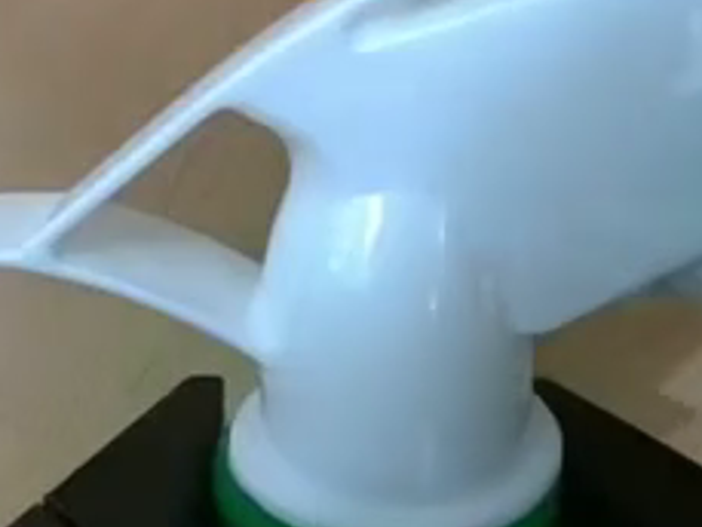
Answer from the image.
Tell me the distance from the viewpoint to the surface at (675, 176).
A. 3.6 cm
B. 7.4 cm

B

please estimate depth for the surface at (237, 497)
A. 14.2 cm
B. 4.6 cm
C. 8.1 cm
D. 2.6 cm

C

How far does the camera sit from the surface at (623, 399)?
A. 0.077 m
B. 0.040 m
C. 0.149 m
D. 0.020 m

C

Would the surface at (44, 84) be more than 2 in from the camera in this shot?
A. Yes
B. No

A

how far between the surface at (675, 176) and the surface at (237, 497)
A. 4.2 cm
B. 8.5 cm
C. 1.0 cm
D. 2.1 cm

A

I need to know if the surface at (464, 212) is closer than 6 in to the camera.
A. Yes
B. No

A

